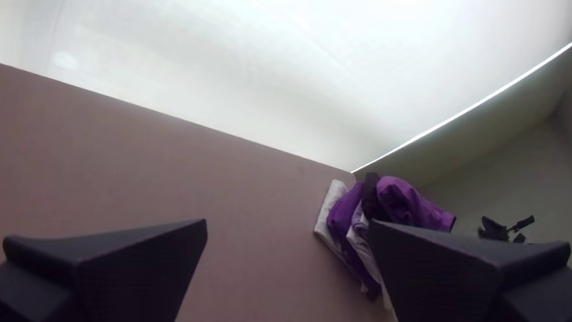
How far back from the lens is the point at <184, 270>?
(A) 5.7 centimetres (B) 3.8 centimetres (C) 8.6 centimetres (D) 13.0 centimetres
Answer:
(C) 8.6 centimetres
Looking at this photo, what's the depth of the point at <389, 251>?
(A) 5.4 centimetres (B) 9.1 centimetres
Answer:
(B) 9.1 centimetres
depth check: the point at <201, 320> vs the point at <487, 64>, which is farther
(A) the point at <487, 64> (B) the point at <201, 320>
Answer:
(A) the point at <487, 64>
Measure the point at <514, 208> to the point at <302, 100>, straight line.
(A) 268.3 centimetres (B) 110.4 centimetres (C) 172.1 centimetres
Answer:
(C) 172.1 centimetres
